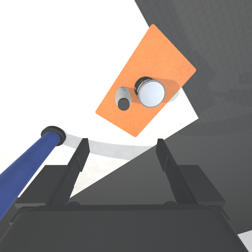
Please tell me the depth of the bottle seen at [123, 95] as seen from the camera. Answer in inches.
Around 11.8 inches.

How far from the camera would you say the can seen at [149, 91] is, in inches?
I'd say 11.8 inches.

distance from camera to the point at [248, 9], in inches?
It's about 33.0 inches away.

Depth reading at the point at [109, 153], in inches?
That's 21.1 inches.

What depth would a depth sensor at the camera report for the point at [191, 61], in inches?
Close to 38.8 inches.

